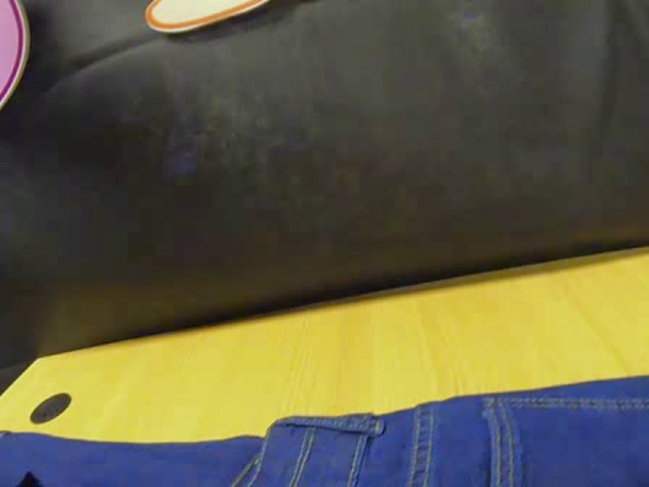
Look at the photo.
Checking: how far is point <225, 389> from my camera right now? ~39.9 centimeters
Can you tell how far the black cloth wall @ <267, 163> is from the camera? ~42.8 centimeters
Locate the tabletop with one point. <49, 408>
